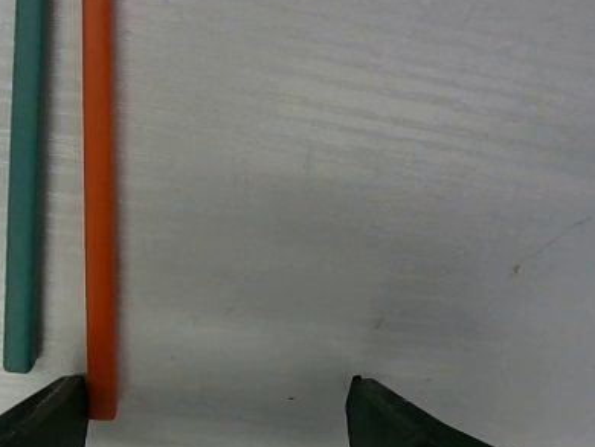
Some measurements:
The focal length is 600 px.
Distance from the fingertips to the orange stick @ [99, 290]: 4cm.
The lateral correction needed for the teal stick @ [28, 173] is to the left.
